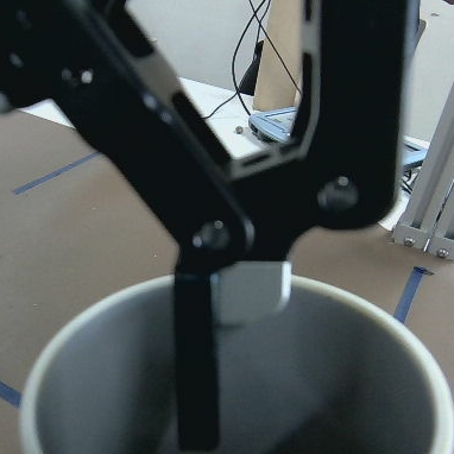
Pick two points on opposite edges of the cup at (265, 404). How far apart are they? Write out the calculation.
True span ≈ 8.4 cm
Opposite edges: (21, 404), (452, 404)
Span in the image = 452 − 21 = 431 px
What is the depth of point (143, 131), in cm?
8.8
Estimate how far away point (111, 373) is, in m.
0.14
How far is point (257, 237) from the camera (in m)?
0.10
